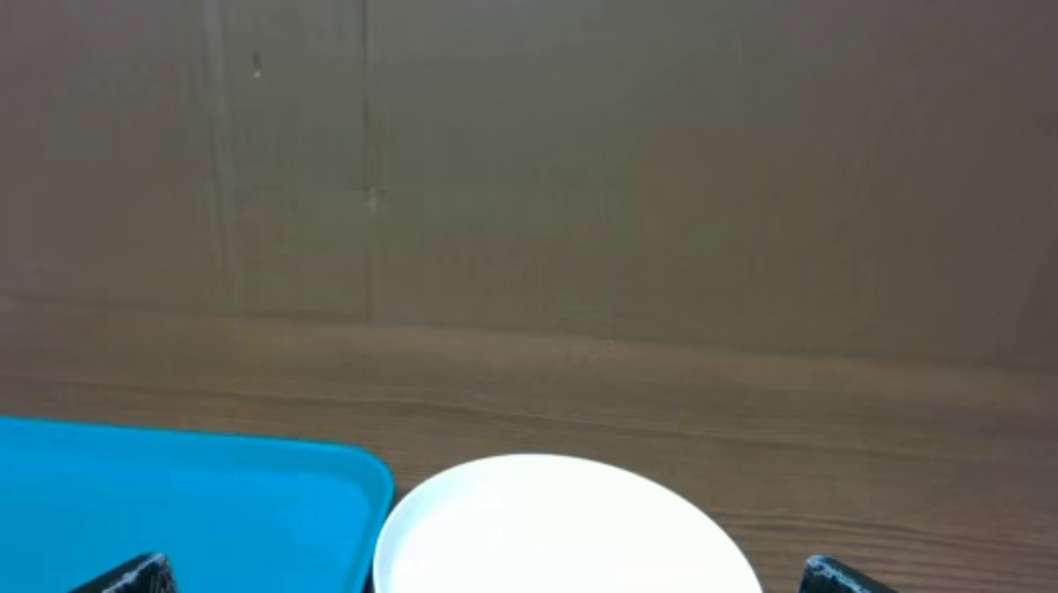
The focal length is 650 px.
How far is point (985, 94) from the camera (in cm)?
52.5
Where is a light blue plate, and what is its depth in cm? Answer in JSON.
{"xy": [8, 504], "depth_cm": 38.2}
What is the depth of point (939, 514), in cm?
40.3
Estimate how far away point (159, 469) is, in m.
0.42
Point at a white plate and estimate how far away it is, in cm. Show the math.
Position in the image: (570, 592)
Endpoints: (376, 585), (757, 582)
Size in pixels = √((757 - 376)² + (585 - 582)²) = 381 px
True size ≈ 18.5 cm
Depth = focal length · true size / size in pixels = 650 · 18.5 / 381 = 31.6 cm
